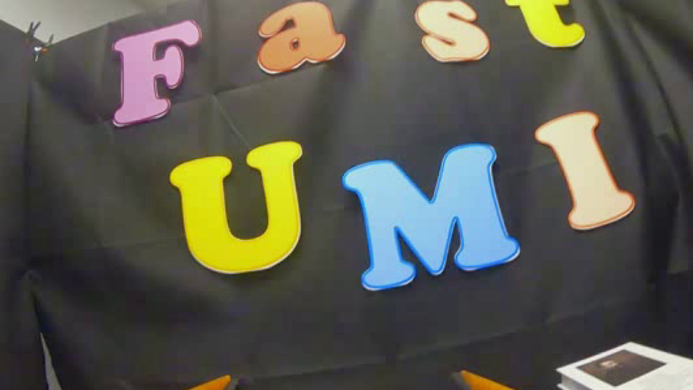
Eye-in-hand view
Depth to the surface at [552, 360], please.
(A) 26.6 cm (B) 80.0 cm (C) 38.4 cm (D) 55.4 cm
B
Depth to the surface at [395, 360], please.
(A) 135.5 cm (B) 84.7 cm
B
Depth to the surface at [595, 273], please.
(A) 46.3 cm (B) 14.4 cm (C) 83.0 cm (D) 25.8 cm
C
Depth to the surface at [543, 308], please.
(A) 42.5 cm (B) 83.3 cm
B
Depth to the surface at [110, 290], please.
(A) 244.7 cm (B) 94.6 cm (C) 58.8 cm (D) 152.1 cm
B
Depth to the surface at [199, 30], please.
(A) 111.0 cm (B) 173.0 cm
A
